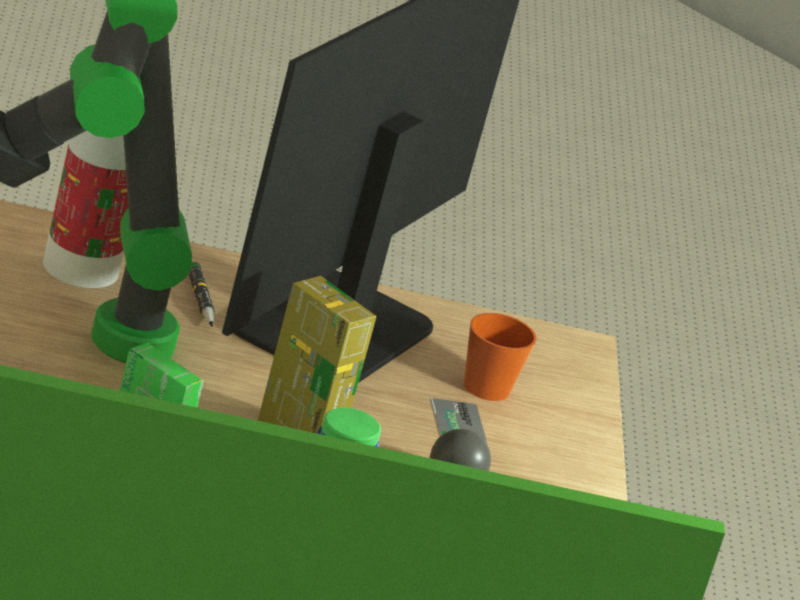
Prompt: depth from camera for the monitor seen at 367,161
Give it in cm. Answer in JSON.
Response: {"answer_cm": 380}

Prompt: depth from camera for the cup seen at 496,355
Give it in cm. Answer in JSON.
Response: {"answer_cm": 384}

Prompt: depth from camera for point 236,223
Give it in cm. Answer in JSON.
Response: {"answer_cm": 585}

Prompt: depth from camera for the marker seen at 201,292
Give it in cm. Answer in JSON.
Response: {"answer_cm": 391}

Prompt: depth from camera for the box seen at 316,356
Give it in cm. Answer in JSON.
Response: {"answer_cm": 363}

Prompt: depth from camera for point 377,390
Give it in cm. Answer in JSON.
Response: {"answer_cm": 384}

